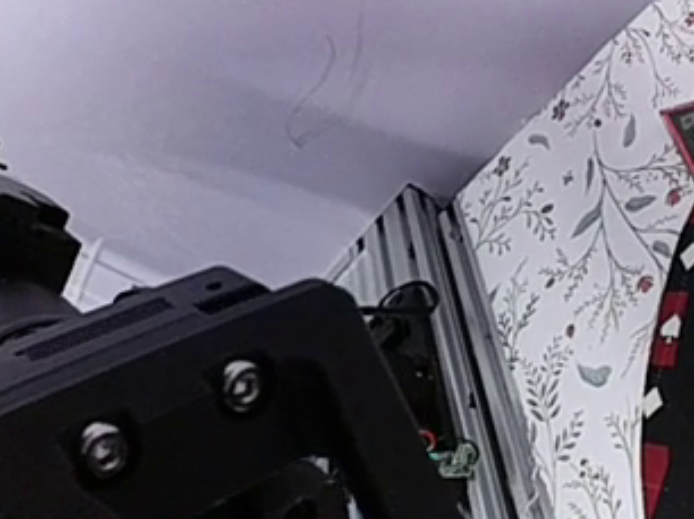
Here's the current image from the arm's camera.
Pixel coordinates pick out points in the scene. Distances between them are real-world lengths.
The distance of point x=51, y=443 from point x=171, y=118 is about 23.0 inches.
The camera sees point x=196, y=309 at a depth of 4.6 inches.
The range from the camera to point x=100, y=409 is 3.6 inches.
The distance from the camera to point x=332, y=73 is 24.5 inches.
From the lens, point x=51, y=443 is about 3.4 inches away.
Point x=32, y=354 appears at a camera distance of 4.3 inches.
